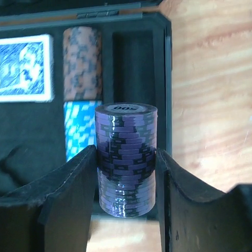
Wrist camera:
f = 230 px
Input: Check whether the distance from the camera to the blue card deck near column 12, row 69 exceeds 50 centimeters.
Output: nope
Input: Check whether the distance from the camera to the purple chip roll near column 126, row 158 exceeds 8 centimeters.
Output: yep
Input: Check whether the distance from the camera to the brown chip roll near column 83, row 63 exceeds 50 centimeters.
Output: nope
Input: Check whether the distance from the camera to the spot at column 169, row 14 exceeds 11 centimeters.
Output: yep
